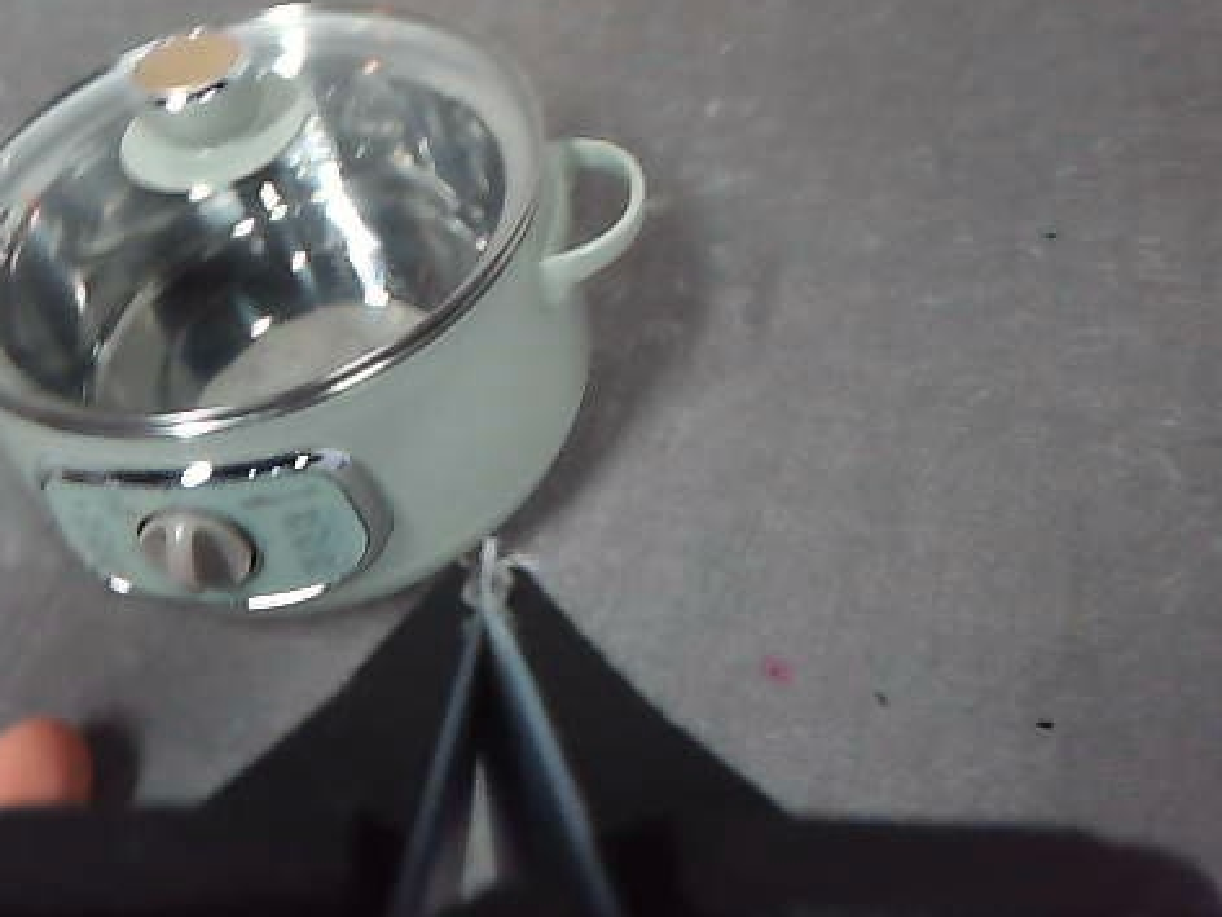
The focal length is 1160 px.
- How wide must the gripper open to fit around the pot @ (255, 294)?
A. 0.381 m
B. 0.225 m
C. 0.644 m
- B.
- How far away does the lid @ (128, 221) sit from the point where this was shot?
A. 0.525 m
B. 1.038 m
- A.
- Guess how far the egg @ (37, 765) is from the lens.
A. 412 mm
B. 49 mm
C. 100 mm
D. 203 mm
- A.
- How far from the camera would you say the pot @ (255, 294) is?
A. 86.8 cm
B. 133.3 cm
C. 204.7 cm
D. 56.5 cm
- D.
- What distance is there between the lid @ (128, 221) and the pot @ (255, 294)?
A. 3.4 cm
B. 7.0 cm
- B.
